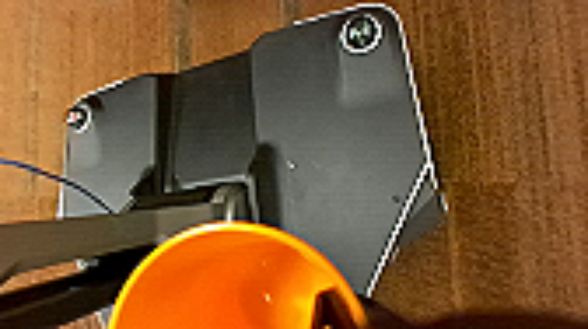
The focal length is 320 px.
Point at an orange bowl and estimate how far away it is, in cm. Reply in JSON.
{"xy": [232, 274], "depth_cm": 16.3}
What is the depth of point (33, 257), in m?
0.232
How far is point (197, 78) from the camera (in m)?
0.576
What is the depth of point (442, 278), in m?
0.638
